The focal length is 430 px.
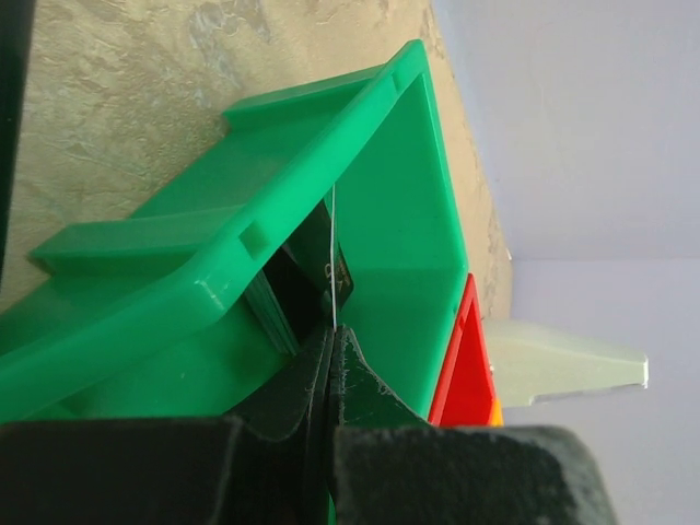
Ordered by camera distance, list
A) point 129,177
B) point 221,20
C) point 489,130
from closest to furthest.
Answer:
point 129,177
point 221,20
point 489,130

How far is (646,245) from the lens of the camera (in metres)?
0.742

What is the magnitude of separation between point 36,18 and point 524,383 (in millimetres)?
578

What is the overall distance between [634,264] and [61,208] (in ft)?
2.983

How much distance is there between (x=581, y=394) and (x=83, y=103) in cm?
58.7

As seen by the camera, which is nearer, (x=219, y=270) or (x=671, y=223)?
(x=219, y=270)

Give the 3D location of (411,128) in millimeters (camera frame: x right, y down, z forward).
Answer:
(23, -57, 176)

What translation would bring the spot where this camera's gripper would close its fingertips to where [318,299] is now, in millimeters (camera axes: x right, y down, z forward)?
(-10, -9, 52)

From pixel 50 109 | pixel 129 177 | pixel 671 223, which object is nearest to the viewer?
pixel 50 109

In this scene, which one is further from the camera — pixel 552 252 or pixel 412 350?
pixel 552 252

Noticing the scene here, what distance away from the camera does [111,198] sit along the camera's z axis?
0.451 ft

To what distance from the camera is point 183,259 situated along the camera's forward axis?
0.083 meters

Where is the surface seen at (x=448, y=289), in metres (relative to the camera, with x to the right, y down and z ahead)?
(0.045, 0.011, 0.211)

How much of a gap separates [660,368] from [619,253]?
211mm

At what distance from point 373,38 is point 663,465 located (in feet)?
2.401

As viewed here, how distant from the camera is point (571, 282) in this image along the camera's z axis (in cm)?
83.1

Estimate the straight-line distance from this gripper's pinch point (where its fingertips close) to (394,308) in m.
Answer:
0.068

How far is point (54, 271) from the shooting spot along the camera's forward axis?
11.9 centimetres

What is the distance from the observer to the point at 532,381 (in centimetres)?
55.0

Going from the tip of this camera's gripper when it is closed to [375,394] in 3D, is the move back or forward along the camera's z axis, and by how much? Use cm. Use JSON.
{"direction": "back", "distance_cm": 6.1}

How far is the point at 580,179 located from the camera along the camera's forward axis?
25.01 inches

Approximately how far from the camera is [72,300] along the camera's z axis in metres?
0.100

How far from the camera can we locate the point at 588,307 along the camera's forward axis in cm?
79.4

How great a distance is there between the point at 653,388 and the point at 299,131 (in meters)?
0.784

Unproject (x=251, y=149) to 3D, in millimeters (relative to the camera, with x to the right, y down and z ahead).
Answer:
(-37, -41, 149)

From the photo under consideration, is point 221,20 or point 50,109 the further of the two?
point 221,20

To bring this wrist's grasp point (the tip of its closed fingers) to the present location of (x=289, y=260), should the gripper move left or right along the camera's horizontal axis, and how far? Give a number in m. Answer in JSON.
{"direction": "left", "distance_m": 0.021}
